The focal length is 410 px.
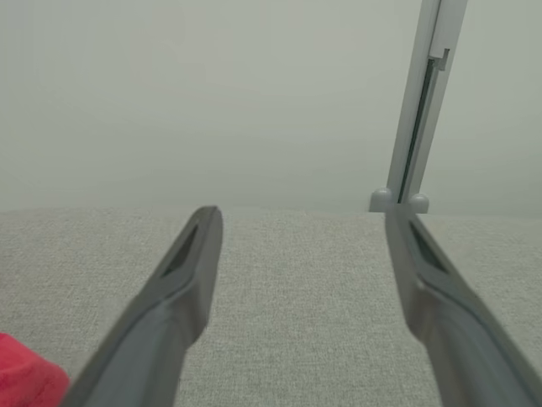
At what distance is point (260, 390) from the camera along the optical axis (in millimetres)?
249

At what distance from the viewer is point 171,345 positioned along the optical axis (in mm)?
76

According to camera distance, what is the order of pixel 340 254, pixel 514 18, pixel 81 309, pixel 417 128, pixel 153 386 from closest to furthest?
pixel 153 386
pixel 81 309
pixel 340 254
pixel 514 18
pixel 417 128

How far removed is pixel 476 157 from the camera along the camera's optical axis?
28.49 inches

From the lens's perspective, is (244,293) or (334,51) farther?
(334,51)

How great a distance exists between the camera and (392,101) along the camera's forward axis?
0.69 meters

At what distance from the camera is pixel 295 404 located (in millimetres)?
239

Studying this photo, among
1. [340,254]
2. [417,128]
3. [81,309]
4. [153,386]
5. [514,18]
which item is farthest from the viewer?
[417,128]

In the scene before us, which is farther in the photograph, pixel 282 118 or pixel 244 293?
pixel 282 118

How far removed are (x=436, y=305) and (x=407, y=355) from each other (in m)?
0.22

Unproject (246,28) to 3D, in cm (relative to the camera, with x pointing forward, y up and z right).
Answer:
(64.1, 27.4, -3.8)

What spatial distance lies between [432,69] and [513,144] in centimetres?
20.9

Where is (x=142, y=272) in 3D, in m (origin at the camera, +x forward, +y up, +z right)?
(0.349, -0.055, -0.103)

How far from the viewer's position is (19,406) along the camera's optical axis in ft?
0.68

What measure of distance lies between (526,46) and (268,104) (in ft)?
1.43

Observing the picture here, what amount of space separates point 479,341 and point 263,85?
66.0cm

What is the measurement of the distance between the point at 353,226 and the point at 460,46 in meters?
0.41

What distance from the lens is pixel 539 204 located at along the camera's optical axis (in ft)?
2.52

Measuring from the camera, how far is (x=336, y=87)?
68.3 centimetres

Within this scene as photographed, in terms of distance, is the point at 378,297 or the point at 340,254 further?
the point at 340,254

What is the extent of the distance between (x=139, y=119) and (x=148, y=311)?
696mm

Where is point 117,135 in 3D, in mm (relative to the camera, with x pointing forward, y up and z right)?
(740, 118, -265)

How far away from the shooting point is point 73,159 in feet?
2.51
